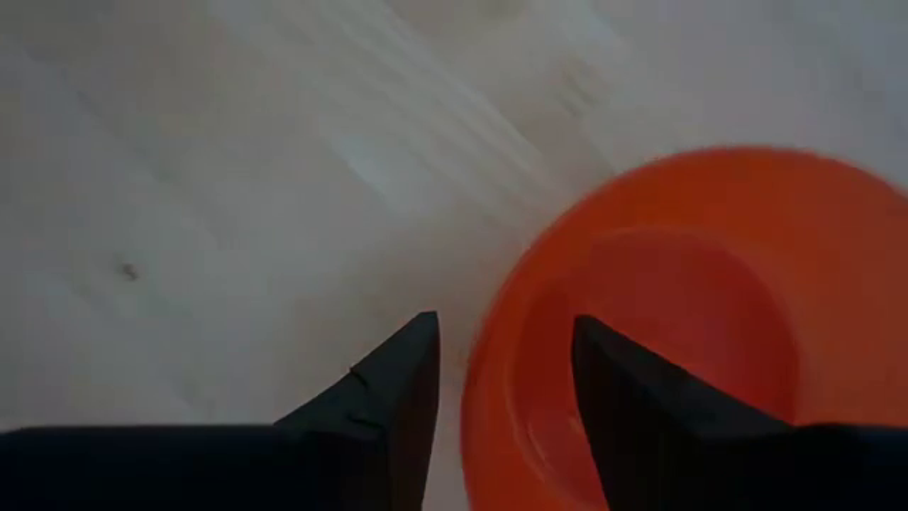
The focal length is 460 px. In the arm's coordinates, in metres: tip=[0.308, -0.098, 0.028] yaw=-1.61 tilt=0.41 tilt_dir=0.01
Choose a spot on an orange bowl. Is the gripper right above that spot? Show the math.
Orange bowl: at (681, 312)
Going straight down, the gripper lands at: (494, 322)
Gap right in the image ≈ 0.059 m
Gap up in the image ≈ 0.003 m
Image right, in the arm's axes = (cos(yaw), sin(yaw)) = (cos(-1.61), sin(-1.61)) = (-0.039, -0.999)
Image up, in the arm's axes = (-sin(yaw), cos(yaw)) = (0.999, -0.039)
Move = gap right · image right + gap up · image up = 0.059 · (-0.039, -0.999) + 0.003 · (0.999, -0.039) = (0.001, -0.059) m
Goal = tip + move = (0.308, -0.098) + (0.001, -0.059) = (0.309, -0.157) m
Length of the move = √(0.001² + (-0.059)²) = 0.059 m
Lined up (within 0.02 m)? 0.059 ≥ 0.02, so no
